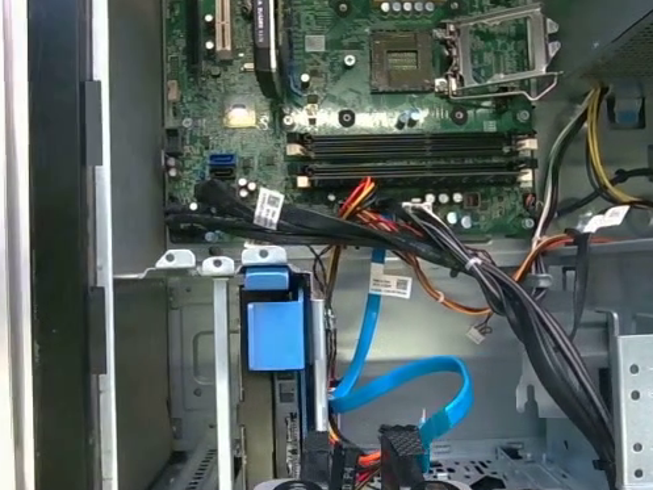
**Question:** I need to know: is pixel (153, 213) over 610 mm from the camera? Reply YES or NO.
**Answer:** NO

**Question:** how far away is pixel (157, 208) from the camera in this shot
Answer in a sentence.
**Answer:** It's roughly 323 mm from the lens.

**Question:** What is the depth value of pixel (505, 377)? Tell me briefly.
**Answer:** Depth: 359 mm.

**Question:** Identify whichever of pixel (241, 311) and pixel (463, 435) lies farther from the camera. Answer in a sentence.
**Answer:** Pixel (463, 435) is further away.

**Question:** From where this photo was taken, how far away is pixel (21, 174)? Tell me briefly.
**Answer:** Estimated at 361 mm.

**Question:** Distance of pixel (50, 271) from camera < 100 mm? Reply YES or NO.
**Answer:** NO

